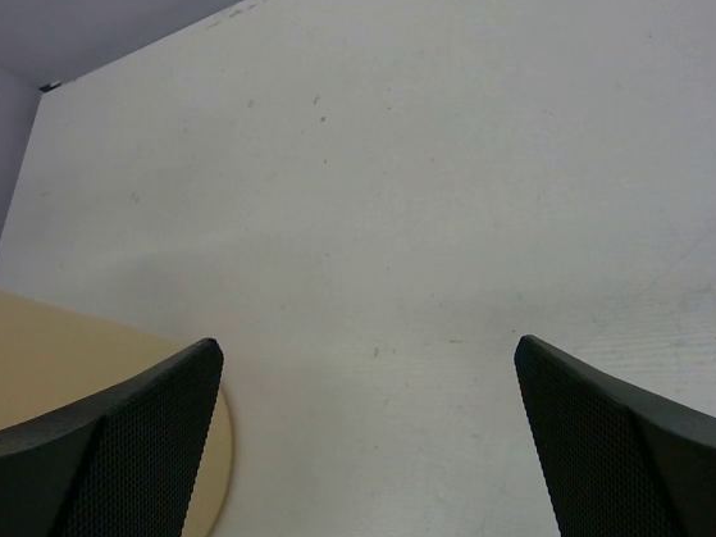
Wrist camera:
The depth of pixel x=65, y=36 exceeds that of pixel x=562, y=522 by 618 millimetres.
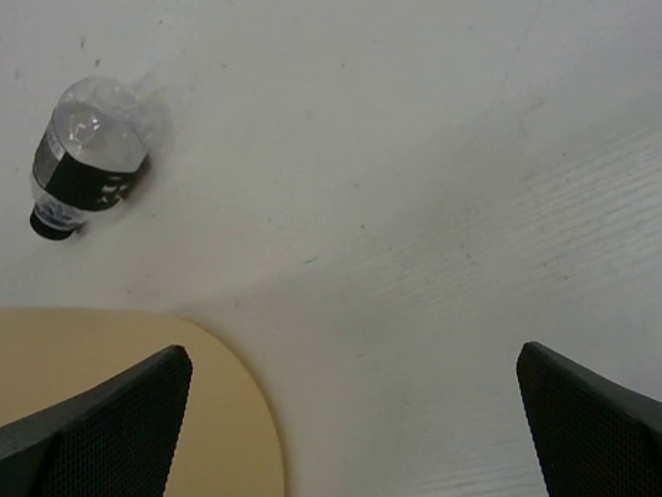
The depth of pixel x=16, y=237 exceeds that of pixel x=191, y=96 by 102 millimetres.
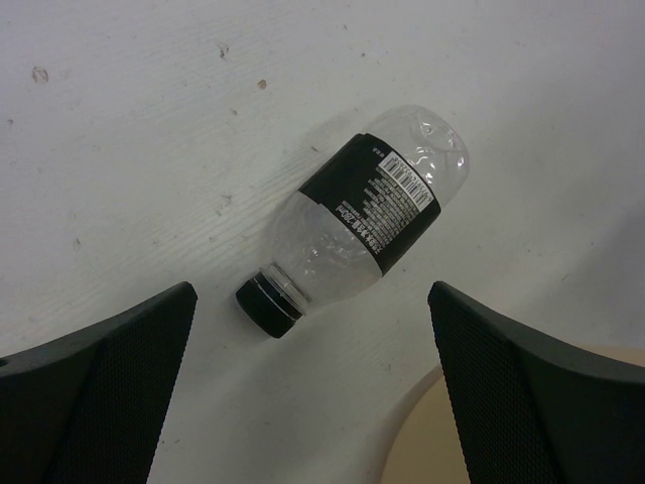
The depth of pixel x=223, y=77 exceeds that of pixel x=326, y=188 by 35 millimetres.
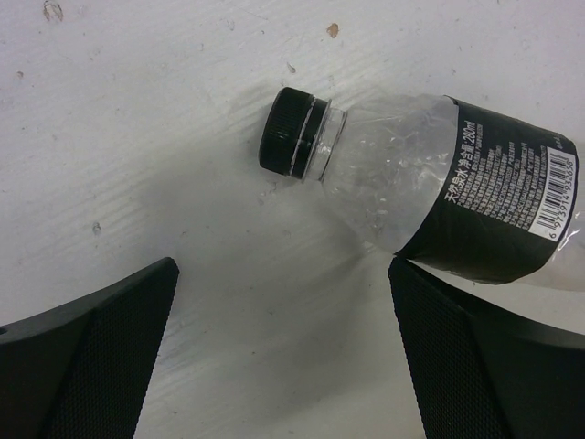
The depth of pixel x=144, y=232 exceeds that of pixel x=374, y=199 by 25 millimetres.
